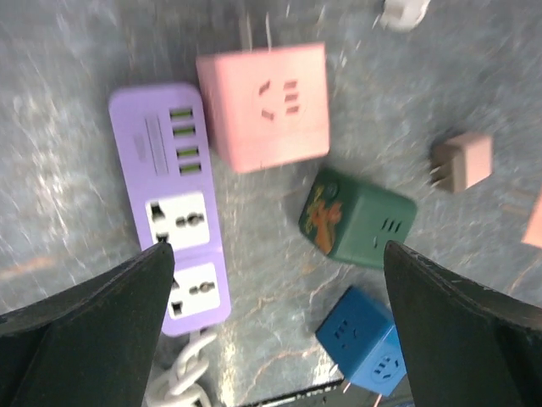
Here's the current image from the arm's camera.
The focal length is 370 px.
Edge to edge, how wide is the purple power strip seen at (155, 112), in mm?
From the image, the width of the purple power strip seen at (155, 112) is estimated at 47 mm.
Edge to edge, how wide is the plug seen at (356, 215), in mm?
From the image, the width of the plug seen at (356, 215) is estimated at 54 mm.
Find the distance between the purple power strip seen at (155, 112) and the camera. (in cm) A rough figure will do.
The distance from the camera to the purple power strip seen at (155, 112) is 20 cm.
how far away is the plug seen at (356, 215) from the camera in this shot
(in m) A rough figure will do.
The plug seen at (356, 215) lies at roughly 0.24 m from the camera.
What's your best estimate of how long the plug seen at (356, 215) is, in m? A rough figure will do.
The maximum extent of the plug seen at (356, 215) is roughly 0.08 m.
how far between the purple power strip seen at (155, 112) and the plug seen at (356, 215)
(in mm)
The distance from the purple power strip seen at (155, 112) to the plug seen at (356, 215) is 136 mm.
